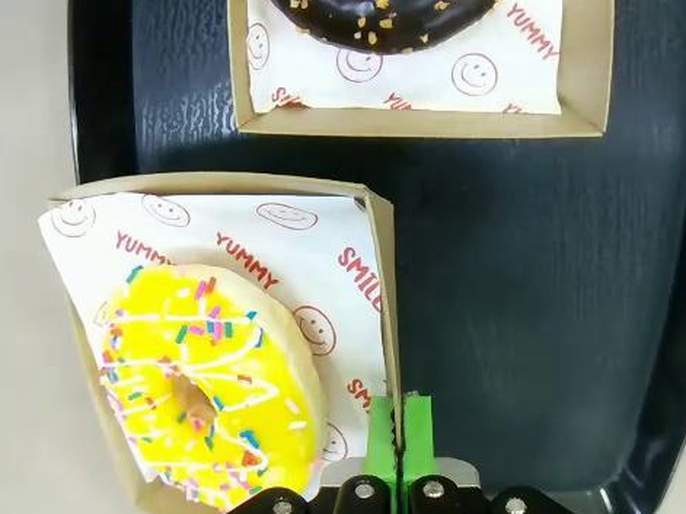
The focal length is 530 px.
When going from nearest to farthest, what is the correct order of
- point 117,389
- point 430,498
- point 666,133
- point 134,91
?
1. point 430,498
2. point 117,389
3. point 666,133
4. point 134,91

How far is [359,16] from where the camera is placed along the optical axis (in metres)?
0.17

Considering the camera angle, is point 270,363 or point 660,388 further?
point 660,388

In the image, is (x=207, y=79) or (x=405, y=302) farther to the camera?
(x=405, y=302)

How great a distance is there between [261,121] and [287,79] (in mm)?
18

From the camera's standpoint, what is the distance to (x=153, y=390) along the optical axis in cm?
16.7

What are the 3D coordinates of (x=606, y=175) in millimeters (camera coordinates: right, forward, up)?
(112, 205, 36)

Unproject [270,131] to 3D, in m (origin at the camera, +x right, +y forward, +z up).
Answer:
(-0.026, 0.180, 0.044)

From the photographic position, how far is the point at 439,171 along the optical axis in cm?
21.3

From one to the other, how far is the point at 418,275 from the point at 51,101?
198 millimetres

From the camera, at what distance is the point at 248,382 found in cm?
15.2

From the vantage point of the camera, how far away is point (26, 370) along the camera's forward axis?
0.28 m

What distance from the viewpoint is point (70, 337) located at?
10.62 inches

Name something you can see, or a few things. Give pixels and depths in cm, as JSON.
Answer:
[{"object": "yellow-glazed donut", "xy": [211, 392], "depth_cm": 15.7}, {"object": "brown paper box", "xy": [383, 251], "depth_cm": 14.2}]

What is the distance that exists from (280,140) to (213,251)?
81 mm

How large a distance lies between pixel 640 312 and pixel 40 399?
13.68 inches

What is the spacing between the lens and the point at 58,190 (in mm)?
242

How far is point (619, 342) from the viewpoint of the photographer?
0.752 feet
